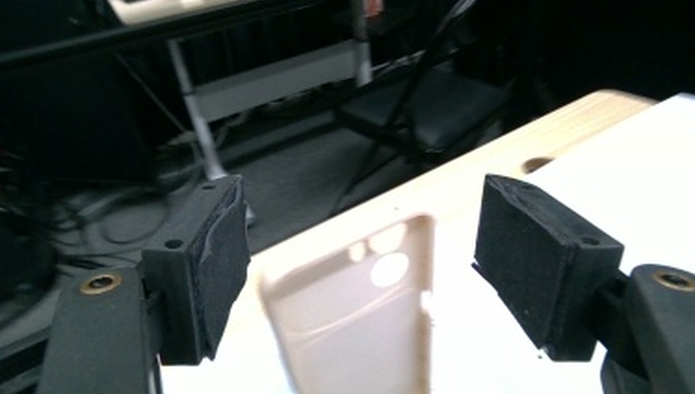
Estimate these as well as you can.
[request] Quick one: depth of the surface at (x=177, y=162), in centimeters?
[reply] 179.2
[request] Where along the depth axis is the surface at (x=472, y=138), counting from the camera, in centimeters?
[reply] 105.8
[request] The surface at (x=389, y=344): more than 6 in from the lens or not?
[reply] yes
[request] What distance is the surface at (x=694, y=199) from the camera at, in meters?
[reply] 0.397
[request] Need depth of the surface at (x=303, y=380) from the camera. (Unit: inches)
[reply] 7.6
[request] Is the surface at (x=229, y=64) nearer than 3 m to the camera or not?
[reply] yes
